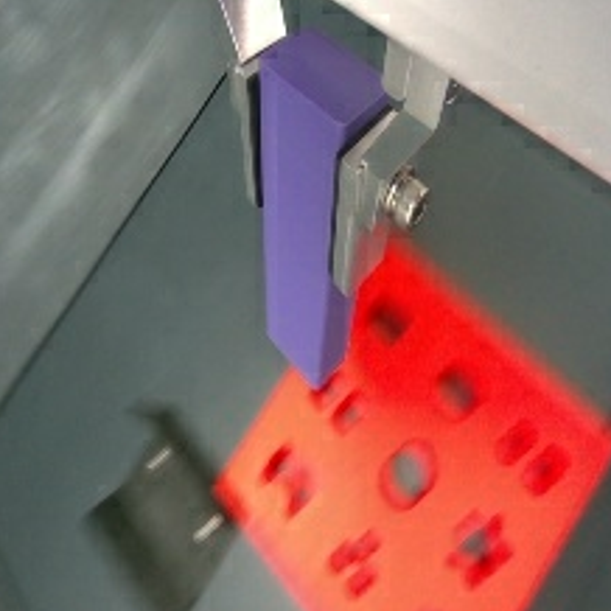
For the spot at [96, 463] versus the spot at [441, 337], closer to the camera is the spot at [441, 337].
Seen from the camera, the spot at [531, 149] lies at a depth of 18.1 inches.
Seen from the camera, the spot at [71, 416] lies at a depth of 19.0 inches.
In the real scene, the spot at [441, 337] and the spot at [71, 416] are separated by 15.8 inches, point to point.
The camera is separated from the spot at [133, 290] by 19.8 inches.
